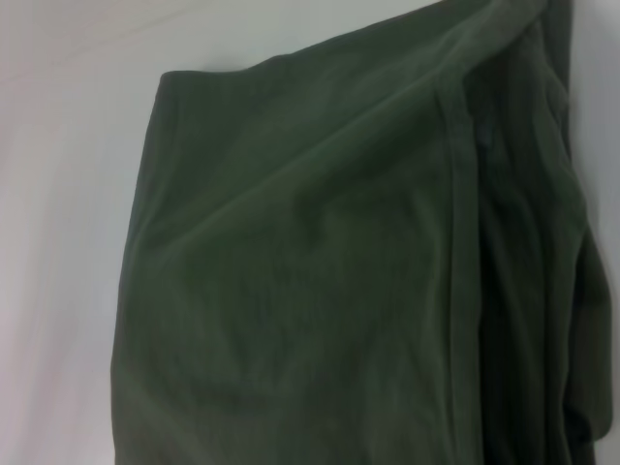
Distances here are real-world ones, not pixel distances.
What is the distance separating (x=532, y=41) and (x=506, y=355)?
12.6cm

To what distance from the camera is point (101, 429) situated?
1.199ft

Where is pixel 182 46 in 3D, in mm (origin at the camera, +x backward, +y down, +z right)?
(-417, -133, -94)

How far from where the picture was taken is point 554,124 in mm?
225

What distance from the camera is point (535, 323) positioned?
205 mm

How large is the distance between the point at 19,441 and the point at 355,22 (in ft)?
1.184

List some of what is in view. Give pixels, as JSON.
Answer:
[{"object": "shirt", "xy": [292, 292]}]

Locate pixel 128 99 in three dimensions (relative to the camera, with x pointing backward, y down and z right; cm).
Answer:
(-44.1, -10.1, -14.0)

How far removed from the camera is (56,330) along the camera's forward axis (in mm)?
422

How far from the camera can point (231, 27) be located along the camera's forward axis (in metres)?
0.389

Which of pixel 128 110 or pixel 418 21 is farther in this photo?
pixel 128 110

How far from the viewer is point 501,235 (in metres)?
0.215

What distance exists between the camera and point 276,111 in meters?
0.325

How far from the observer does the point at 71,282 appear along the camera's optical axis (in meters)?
0.427

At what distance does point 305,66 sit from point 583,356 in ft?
0.681

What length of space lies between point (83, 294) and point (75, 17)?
26.7 cm

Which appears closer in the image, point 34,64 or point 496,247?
point 496,247

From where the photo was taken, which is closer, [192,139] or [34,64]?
[192,139]
